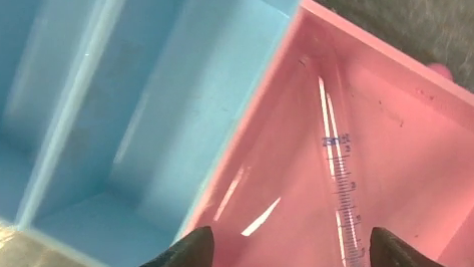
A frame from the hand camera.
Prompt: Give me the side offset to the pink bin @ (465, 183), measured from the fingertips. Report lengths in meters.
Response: Close to 0.110m to the right.

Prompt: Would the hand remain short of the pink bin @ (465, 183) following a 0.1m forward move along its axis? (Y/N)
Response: N

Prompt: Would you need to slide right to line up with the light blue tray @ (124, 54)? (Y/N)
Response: N

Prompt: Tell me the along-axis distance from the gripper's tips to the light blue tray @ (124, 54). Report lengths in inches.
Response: I'd say 3.9in.

